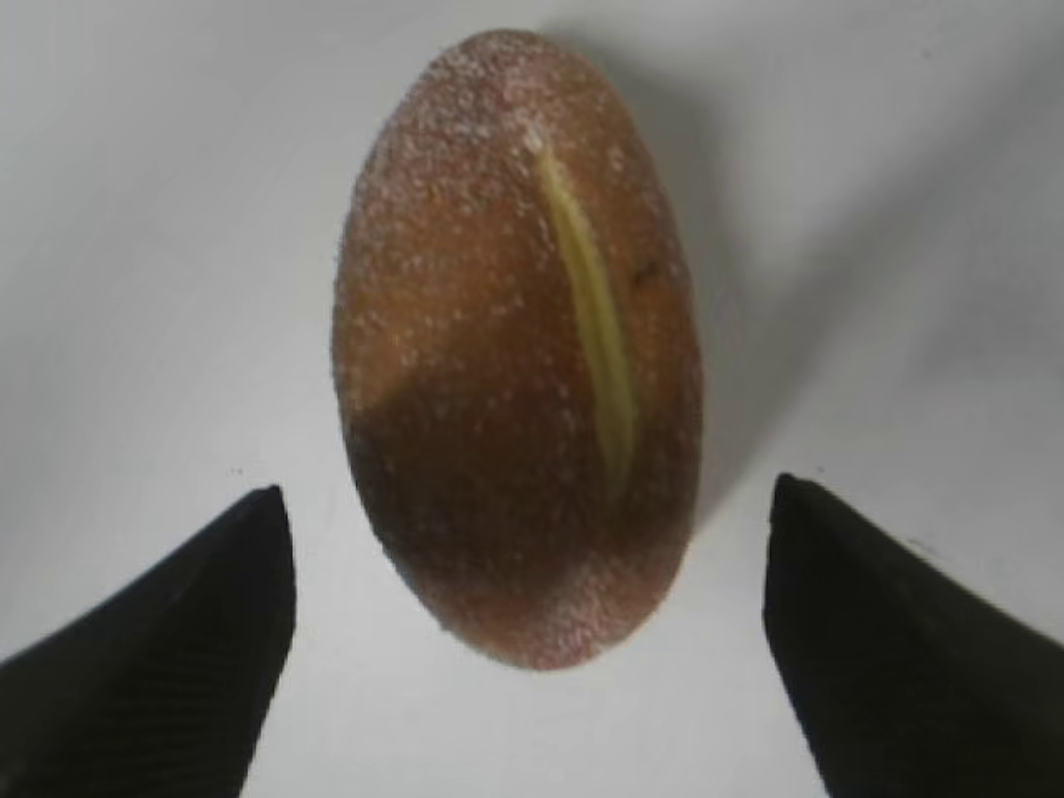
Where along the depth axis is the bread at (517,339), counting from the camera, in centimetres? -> About 11.9 cm
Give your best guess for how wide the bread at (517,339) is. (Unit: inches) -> About 2.3 in
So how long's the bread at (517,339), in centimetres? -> About 11.0 cm
